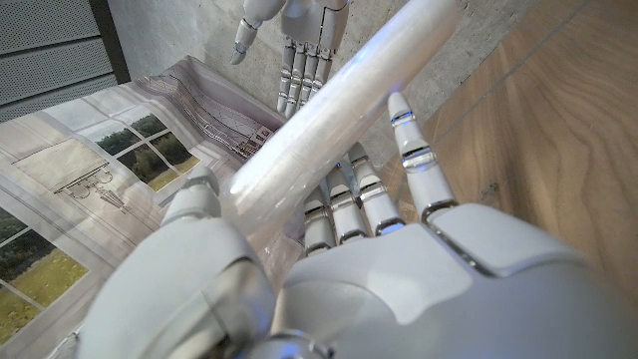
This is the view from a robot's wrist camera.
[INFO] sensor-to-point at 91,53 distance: 46 inches
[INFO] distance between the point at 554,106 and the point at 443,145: 9 inches
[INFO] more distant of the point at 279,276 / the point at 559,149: the point at 279,276
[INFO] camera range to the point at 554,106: 10 inches
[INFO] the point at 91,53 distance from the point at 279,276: 59 inches
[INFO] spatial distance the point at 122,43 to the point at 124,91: 34 inches
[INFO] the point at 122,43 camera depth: 49 inches
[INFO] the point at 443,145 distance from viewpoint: 18 inches
